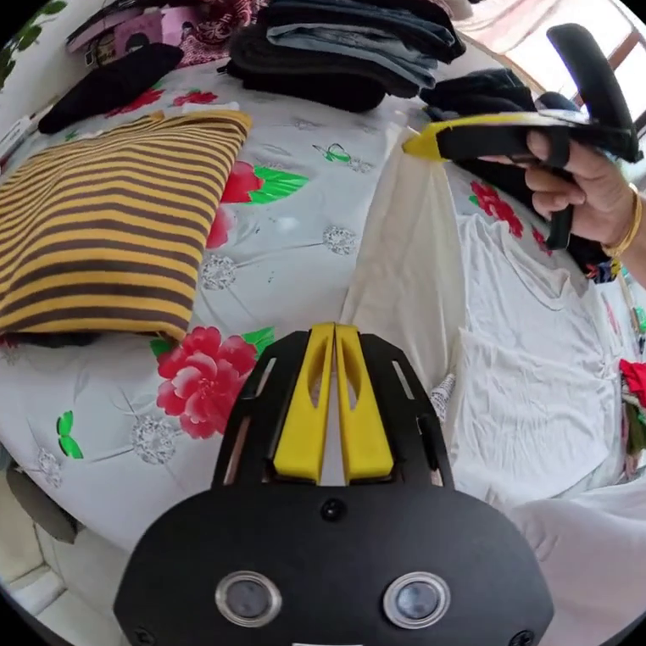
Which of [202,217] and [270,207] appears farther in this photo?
[270,207]

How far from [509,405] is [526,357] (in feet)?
0.285

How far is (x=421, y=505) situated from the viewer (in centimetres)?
4.4

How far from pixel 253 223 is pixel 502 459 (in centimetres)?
39.3

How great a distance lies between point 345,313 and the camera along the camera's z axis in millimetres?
219

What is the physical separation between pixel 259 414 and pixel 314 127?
0.442 meters

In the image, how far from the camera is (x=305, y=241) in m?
0.240

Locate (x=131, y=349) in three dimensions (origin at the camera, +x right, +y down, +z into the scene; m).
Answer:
(-0.162, 0.022, 0.164)

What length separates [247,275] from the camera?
21.3 cm

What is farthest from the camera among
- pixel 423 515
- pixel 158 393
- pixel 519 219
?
pixel 519 219

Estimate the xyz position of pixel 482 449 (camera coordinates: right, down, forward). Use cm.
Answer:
(17.7, 14.3, 20.7)

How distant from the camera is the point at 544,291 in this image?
13.18 inches

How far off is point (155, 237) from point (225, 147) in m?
0.146

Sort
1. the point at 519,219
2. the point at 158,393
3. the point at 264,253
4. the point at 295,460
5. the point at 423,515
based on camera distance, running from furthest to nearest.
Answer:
the point at 519,219 → the point at 264,253 → the point at 158,393 → the point at 295,460 → the point at 423,515

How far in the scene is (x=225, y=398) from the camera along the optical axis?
0.173 meters

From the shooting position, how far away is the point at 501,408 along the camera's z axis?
23.0cm

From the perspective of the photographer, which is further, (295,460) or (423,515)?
(295,460)

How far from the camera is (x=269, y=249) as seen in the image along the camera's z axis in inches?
8.92

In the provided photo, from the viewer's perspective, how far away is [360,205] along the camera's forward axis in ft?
0.913

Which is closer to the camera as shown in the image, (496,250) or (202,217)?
(202,217)

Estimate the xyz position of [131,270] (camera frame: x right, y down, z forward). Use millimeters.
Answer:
(-136, -37, 136)

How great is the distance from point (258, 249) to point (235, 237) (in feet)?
0.093

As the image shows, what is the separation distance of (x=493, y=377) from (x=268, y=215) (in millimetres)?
325
